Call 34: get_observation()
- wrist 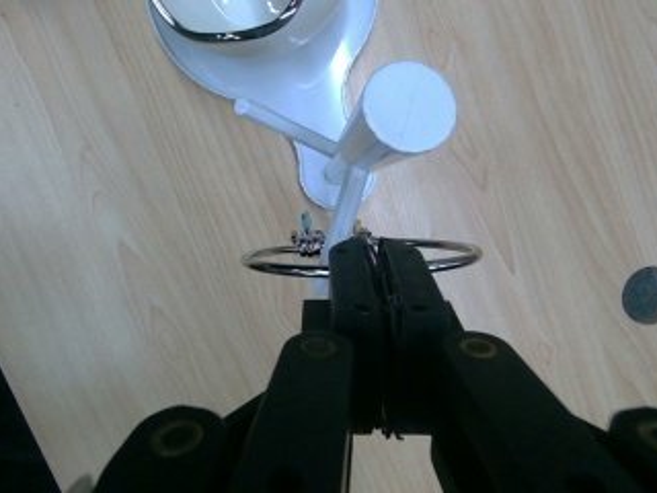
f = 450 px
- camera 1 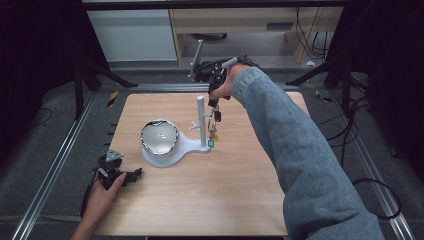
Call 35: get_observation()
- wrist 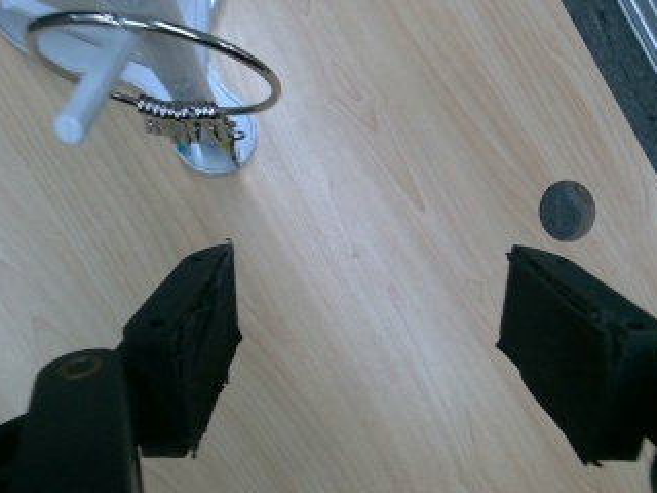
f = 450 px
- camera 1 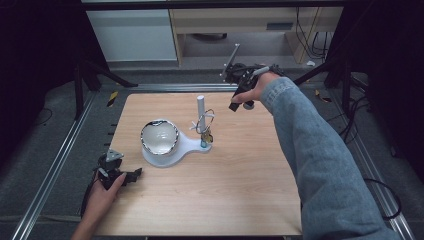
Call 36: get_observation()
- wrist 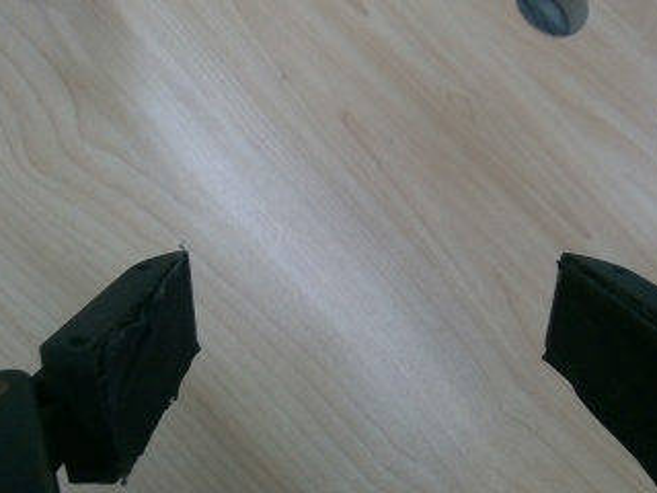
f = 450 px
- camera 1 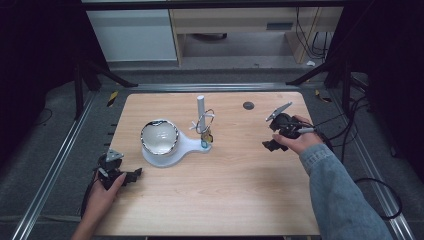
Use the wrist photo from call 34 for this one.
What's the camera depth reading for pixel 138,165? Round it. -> Looking through the camera, pixel 138,165 is about 0.34m away.
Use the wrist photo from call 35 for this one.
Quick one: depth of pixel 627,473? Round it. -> The camera is separated from pixel 627,473 by 0.37m.
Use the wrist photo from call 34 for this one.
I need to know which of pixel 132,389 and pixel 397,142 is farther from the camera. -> Of pixel 132,389 and pixel 397,142, the camera is farther from pixel 132,389.
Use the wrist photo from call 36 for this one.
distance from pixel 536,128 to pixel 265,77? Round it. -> A string stretched from pixel 536,128 to pixel 265,77 would measure 0.16m.
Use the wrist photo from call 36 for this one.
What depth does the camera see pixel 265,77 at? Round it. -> From the look of it, pixel 265,77 is 0.23m from the camera.
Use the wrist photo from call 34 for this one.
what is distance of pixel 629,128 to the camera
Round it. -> In camera coordinates, pixel 629,128 has a depth of 0.35m.
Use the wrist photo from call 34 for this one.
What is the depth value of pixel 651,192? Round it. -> From where the picture was taken, pixel 651,192 is about 0.36m away.
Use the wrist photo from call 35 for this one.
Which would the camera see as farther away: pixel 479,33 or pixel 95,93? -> Of the two, pixel 479,33 and pixel 95,93, the farther is pixel 479,33.
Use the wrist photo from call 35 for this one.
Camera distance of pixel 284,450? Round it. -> Measured from the camera, pixel 284,450 is 0.33m away.
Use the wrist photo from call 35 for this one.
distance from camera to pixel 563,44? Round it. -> The depth of pixel 563,44 is 0.36m.
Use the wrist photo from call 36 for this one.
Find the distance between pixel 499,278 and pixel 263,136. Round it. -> Taking depth into account, pixel 499,278 and pixel 263,136 are 0.14m apart.
